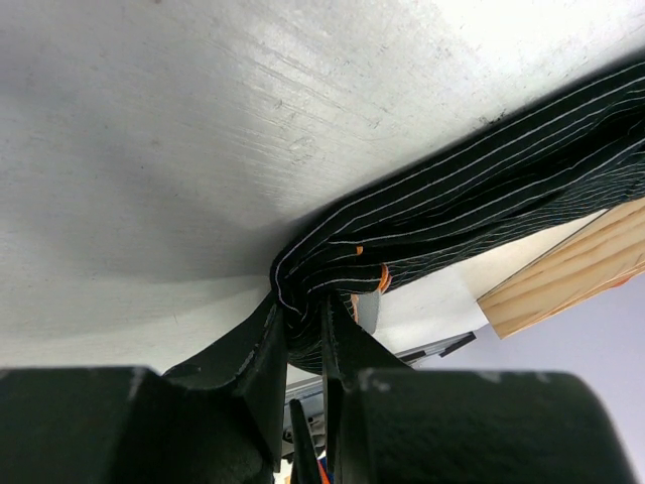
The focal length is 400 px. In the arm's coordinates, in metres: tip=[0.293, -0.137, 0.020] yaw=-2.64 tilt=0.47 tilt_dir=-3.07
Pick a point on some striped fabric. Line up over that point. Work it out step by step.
Striped fabric: pixel (562, 160)
Going straight down, the gripper lands at: (307, 292)
Error right in the image ≈ 0.103 m
Error up in the image ≈ 0.027 m
Image right, in the arm's axes = (cos(yaw), sin(yaw)) = (cos(-2.64), sin(-2.64)) = (-0.877, -0.481)
Image up, in the arm's axes = (-sin(yaw), cos(yaw)) = (0.481, -0.877)
Move = error right × image right + error up × image up = 0.103 × (-0.877, -0.481) + 0.027 × (0.481, -0.877) = (-0.077, -0.073) m
Goal = tip + move = (0.293, -0.137) + (-0.077, -0.073) = (0.216, -0.210) m
Distance to move = √((-0.077)² + (-0.073)²) = 0.106 m
Lined up to begin with (within 0.02 m)? 0.106 ≥ 0.02, so no
